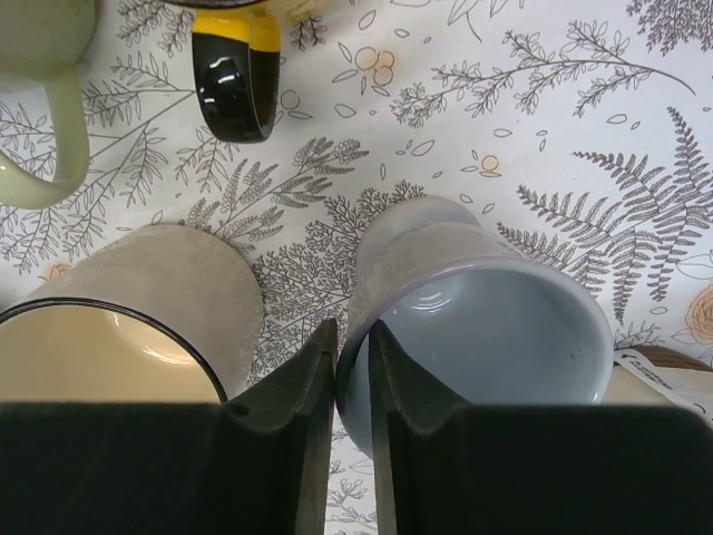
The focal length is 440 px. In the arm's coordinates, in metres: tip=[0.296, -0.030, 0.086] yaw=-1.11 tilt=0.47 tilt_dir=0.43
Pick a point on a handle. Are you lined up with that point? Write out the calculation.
Handle: pixel (23, 190)
Going straight down, the gripper lands at: (352, 255)
Gap right in the picture: about -0.097 m
Gap up in the picture: about 0.048 m
Picture right, in the arm's axes = (cos(yaw), sin(yaw)) = (cos(-1.11), sin(-1.11)) = (0.445, -0.896)
Picture up, in the arm's axes = (-sin(yaw), cos(yaw)) = (0.896, 0.445)
Move = gap right * picture right + gap up * picture up = -0.097 * (0.445, -0.896) + 0.048 * (0.896, 0.445) = (0.000, 0.108) m
Target = tip + move = (0.296, -0.030) + (0.000, 0.108) = (0.296, 0.078) m
Distance to move = sqrt(0.000^2 + 0.108^2) = 0.108 m
Lined up (within 0.02 m)? 0.108 >= 0.02, so no
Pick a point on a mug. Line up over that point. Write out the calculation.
Mug: pixel (46, 33)
Going straight down, the gripper lands at: (352, 255)
Gap right in the picture: about -0.102 m
Gap up in the picture: about 0.092 m
Picture right, in the arm's axes = (cos(yaw), sin(yaw)) = (cos(-1.11), sin(-1.11)) = (0.445, -0.896)
Picture up, in the arm's axes = (-sin(yaw), cos(yaw)) = (0.896, 0.445)
Move = gap right * picture right + gap up * picture up = -0.102 * (0.445, -0.896) + 0.092 * (0.896, 0.445) = (0.037, 0.132) m
Target = tip + move = (0.296, -0.030) + (0.037, 0.132) = (0.333, 0.102) m
Distance to move = sqrt(0.037^2 + 0.132^2) = 0.137 m
Already lined up (within 0.02 m)? 0.137 >= 0.02, so no
